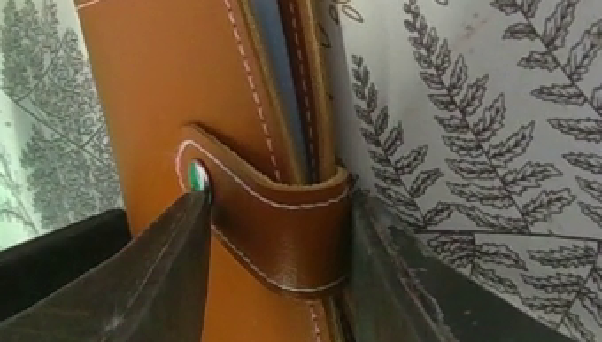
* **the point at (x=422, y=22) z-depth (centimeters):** 13.0
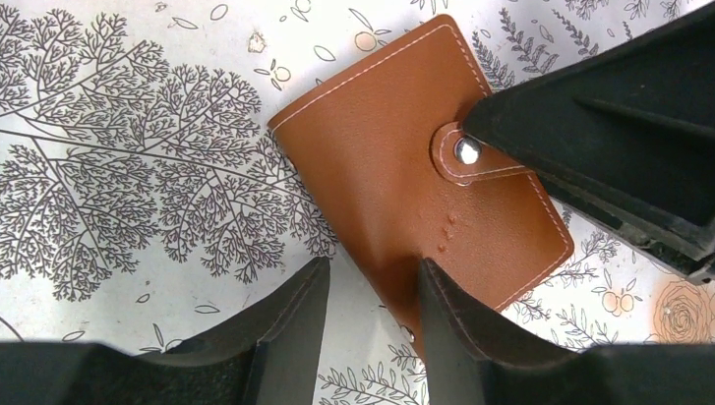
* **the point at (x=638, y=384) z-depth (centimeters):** 3.0
